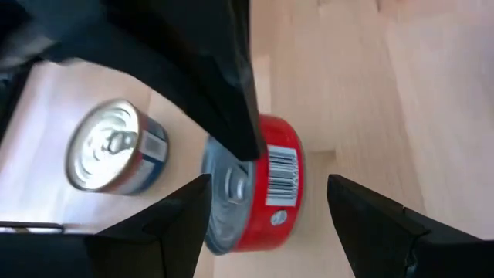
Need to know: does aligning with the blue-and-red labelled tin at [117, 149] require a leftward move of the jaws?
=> Yes.
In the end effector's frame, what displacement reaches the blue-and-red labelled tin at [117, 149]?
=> Left: 123 mm, down: 23 mm, forward: 100 mm.
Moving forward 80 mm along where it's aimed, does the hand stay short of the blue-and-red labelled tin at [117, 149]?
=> Yes.
